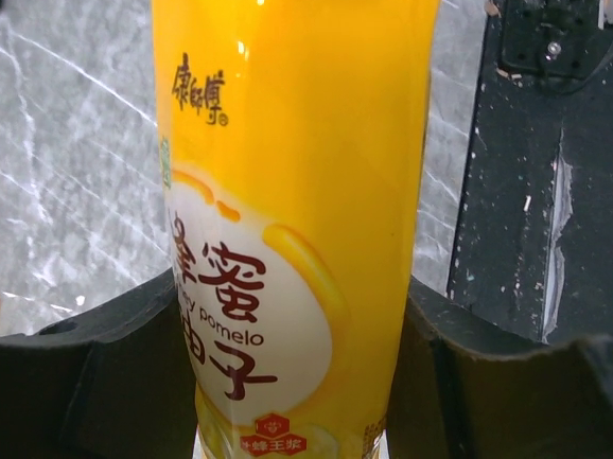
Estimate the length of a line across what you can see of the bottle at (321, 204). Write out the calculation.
Real size ~ 4.4 cm
Edge pixels: (167, 204), (416, 204)
Size in the image = 416 - 167 = 249 px
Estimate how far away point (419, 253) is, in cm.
29.4
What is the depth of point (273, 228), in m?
0.064
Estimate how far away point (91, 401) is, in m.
0.062
